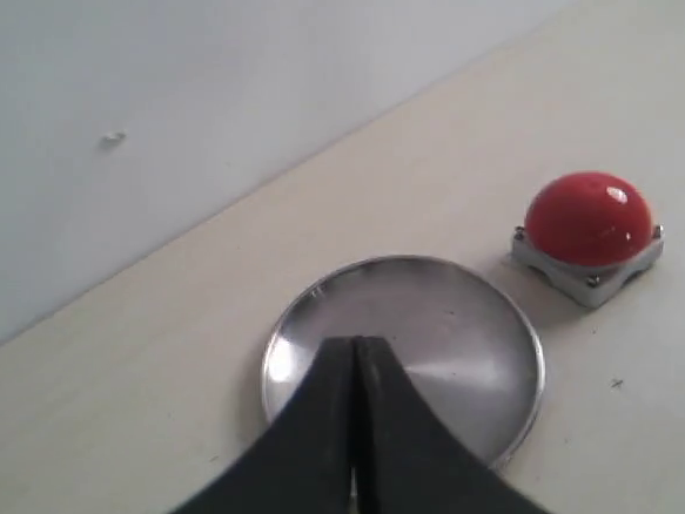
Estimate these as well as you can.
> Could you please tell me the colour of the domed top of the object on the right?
It is red.
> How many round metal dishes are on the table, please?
There is one.
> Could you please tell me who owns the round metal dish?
I'm sorry, but I can't tell who owns the dish from the photo.
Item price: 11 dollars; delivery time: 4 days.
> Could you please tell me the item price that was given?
The item price given is 11 dollars.
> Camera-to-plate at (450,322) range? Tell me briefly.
Maybe 0.448 meters.
